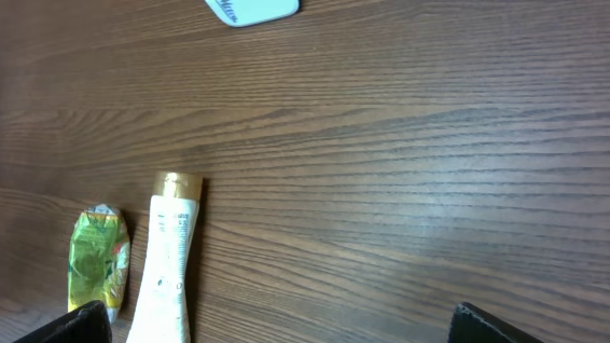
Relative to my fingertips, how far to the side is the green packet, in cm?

left 19.3 cm

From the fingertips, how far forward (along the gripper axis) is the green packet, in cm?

24.7 cm

